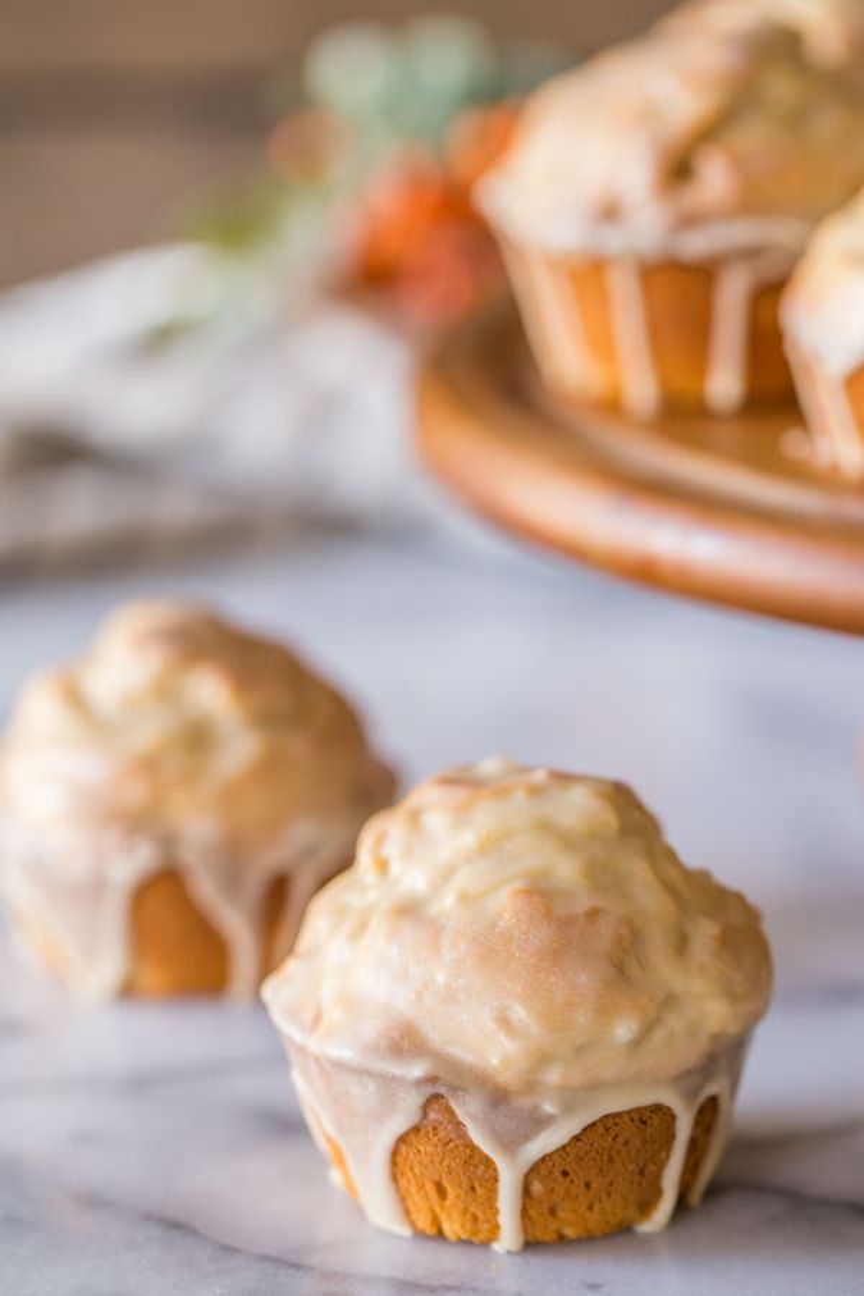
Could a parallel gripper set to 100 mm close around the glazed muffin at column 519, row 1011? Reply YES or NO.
YES

